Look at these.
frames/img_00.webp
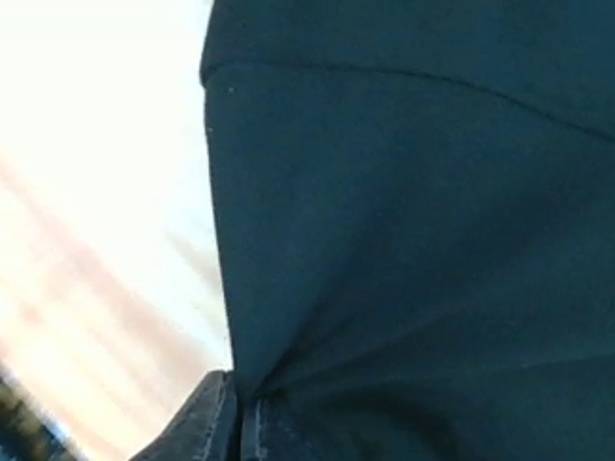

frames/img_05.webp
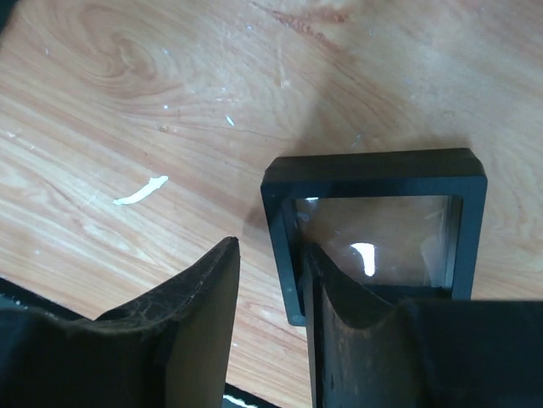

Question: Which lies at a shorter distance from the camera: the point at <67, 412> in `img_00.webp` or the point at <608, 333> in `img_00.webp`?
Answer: That would be the point at <608, 333> in `img_00.webp`.

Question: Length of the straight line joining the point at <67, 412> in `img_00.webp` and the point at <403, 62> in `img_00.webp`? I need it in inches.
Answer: Straight line: 5.3 in.

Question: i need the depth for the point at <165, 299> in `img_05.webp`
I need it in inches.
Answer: Its depth is about 3.4 in.

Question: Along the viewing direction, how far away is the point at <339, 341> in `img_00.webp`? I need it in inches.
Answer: Roughly 7.0 in.

